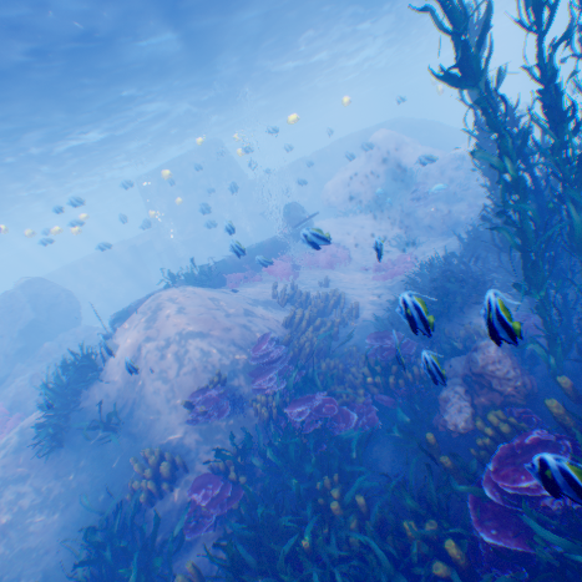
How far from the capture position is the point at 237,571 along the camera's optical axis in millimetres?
5985

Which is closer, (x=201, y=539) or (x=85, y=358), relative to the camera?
(x=201, y=539)

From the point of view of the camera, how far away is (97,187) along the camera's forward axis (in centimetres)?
4582

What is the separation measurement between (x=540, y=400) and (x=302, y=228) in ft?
46.9

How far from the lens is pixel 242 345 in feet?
36.5

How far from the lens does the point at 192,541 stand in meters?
7.69

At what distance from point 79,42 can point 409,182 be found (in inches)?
791

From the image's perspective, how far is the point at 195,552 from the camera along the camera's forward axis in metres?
7.46

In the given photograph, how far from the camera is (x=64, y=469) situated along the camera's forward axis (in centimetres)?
979

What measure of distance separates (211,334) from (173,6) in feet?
39.4

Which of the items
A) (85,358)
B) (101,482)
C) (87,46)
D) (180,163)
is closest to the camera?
(101,482)

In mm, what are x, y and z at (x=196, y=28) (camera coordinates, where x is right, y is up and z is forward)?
(-4020, 11059, 16454)

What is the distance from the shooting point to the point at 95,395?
11.1 m

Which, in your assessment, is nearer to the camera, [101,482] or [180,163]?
[101,482]

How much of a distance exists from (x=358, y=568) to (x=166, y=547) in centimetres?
392

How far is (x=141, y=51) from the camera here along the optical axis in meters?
16.4

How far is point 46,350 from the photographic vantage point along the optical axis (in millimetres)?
19656

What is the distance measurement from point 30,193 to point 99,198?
2252 centimetres

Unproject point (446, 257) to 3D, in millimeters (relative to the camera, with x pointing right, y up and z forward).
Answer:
(5469, 1198, 14334)

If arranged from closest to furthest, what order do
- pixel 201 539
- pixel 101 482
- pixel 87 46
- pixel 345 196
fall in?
pixel 201 539, pixel 101 482, pixel 87 46, pixel 345 196

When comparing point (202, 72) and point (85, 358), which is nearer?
point (85, 358)

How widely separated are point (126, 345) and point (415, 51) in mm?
47677

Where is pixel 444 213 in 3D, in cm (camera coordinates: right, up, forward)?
(770, 392, 2047)
